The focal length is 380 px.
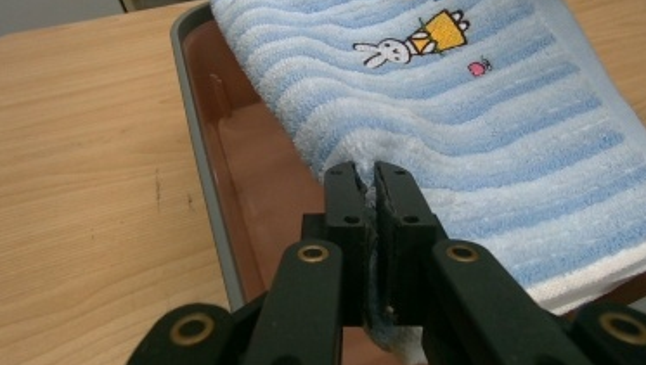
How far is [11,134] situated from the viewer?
1.010 feet

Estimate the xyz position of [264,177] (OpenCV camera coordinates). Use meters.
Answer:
(-0.042, -0.004, 0.269)

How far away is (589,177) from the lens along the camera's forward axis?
0.14 m

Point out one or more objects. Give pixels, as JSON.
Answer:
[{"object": "folded blue-and-white striped towel", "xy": [478, 128]}, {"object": "small white rabbit", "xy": [383, 51]}]

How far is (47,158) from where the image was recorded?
290 mm

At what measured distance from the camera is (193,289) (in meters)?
0.22

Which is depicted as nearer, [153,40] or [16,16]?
[153,40]

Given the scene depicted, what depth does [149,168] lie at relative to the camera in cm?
28.1

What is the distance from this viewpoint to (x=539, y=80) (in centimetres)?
16.5

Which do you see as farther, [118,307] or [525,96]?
[118,307]

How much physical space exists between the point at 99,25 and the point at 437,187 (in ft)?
1.44

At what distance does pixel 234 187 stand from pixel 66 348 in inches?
5.06

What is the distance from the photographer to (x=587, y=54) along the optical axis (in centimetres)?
16.4

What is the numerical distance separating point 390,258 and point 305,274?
0.99 inches

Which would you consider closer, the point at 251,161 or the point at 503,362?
the point at 503,362

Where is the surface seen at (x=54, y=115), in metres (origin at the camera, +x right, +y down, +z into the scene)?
(-0.231, -0.058, 0.321)

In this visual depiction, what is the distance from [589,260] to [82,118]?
36.0cm

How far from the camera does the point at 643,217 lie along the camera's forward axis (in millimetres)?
126
